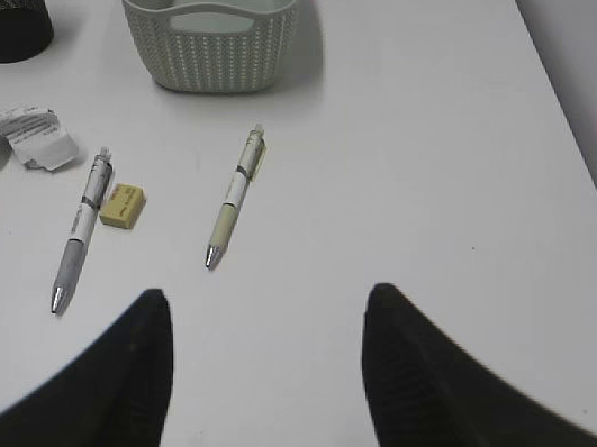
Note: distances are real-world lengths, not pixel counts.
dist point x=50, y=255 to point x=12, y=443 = 346 mm.
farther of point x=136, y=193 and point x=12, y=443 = Point x=136, y=193.
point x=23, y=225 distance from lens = 397 mm.
